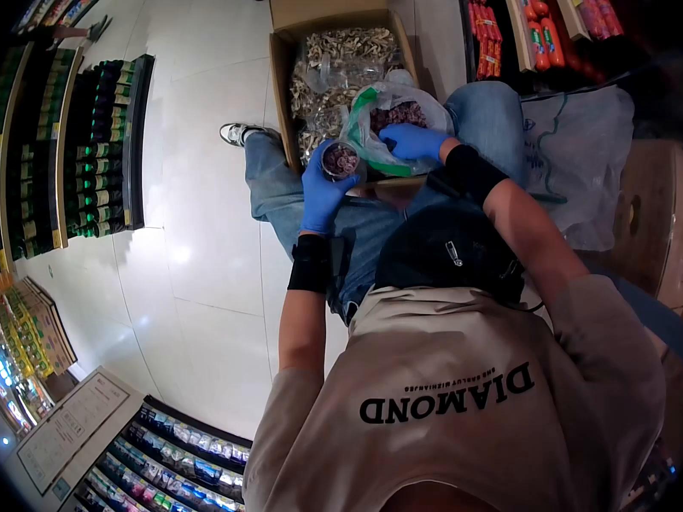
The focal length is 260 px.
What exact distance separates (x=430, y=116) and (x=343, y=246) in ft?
1.06

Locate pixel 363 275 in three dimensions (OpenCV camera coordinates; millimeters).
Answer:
(39, 35, 477)

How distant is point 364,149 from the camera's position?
50.4cm

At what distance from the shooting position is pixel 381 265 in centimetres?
41.4

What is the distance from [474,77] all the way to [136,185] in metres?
1.69

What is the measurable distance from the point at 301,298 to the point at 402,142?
0.35 metres

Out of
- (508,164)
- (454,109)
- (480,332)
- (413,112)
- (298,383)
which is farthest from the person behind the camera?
(413,112)

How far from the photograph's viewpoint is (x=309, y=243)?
490mm

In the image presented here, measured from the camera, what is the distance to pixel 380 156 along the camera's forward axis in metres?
0.49

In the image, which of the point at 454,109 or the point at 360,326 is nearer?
the point at 360,326

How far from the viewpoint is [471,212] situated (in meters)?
0.40

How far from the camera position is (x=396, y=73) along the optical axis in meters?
0.54

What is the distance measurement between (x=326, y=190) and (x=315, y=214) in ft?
0.16

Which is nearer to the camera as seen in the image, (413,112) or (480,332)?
(480,332)

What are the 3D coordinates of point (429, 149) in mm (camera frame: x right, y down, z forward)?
(166, -203, 450)

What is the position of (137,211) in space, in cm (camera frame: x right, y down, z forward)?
(-114.5, -25.0, 113.2)

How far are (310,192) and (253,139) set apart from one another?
1.701ft

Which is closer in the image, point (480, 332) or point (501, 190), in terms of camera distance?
point (480, 332)

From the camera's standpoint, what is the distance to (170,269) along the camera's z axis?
1260 millimetres

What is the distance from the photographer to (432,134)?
0.45 metres

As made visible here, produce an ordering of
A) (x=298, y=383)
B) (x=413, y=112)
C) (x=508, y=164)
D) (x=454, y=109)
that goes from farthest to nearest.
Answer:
1. (x=413, y=112)
2. (x=454, y=109)
3. (x=508, y=164)
4. (x=298, y=383)

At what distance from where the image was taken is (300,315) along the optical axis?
43.1 centimetres

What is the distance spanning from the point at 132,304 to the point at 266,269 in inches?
48.51
